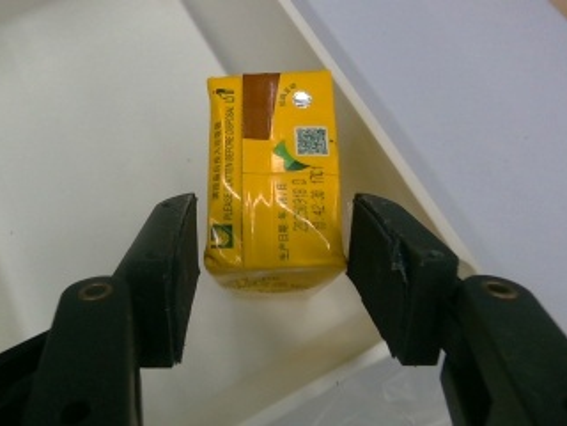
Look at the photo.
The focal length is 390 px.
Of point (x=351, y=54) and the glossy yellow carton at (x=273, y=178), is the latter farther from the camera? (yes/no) No
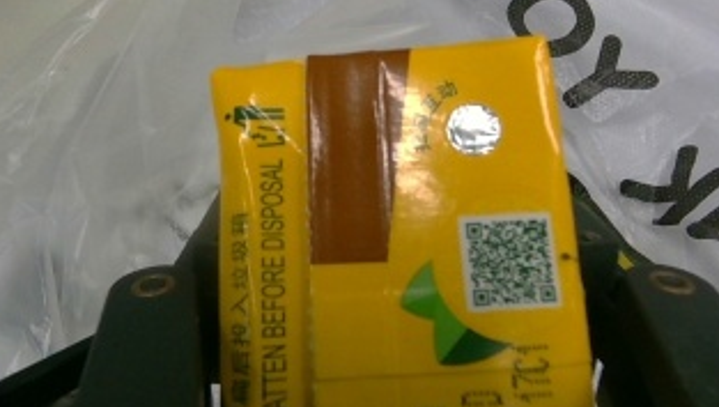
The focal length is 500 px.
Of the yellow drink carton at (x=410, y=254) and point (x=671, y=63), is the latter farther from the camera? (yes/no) Yes
